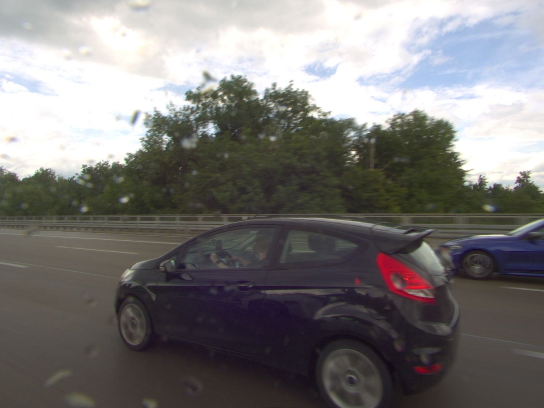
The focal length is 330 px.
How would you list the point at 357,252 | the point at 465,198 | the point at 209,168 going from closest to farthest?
the point at 357,252 < the point at 209,168 < the point at 465,198

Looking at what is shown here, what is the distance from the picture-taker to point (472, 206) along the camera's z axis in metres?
37.2

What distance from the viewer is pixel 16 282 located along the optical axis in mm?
7361

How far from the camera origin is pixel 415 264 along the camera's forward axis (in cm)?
347

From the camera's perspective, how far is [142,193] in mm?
32174

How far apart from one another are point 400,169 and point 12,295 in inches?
1614

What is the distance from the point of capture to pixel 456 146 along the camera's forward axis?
115 feet

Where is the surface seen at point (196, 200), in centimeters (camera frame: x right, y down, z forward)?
(-651, -27, 2871)

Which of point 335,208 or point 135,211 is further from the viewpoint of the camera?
point 135,211

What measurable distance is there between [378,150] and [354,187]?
11530 millimetres

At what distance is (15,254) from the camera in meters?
12.5

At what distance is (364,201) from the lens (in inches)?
1047

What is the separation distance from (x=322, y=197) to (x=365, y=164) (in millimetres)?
11271

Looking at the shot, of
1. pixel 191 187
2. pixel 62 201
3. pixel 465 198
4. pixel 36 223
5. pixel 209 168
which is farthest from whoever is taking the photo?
pixel 62 201

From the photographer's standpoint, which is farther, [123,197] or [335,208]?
[123,197]

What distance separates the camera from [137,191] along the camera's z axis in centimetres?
3433

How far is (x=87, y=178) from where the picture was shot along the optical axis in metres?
73.0

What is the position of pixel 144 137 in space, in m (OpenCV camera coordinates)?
(-15.01, -7.50, 39.42)

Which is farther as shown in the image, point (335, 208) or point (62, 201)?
point (62, 201)

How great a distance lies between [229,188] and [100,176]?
5366 centimetres

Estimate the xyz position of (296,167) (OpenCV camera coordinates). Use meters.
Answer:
(2.14, -3.02, 28.73)

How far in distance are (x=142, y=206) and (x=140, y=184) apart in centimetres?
250

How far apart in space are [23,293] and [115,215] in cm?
3164
